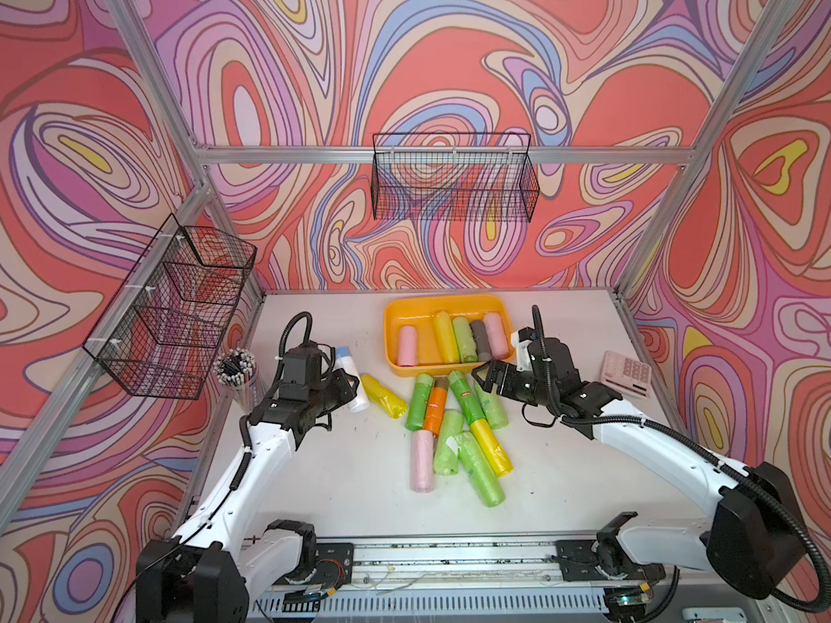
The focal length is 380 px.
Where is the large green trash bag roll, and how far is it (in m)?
(485, 483), 0.814 m
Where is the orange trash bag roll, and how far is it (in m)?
(432, 422), 0.919 m
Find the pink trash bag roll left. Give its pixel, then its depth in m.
(423, 442), 0.868 m
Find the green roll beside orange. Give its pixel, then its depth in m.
(420, 397), 0.948 m
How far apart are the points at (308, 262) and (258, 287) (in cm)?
19.4
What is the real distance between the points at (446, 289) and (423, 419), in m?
0.497
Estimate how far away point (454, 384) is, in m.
0.966
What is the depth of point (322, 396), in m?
0.683
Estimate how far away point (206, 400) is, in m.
0.979
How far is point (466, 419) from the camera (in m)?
0.914
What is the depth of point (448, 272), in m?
1.215
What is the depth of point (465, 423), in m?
0.921
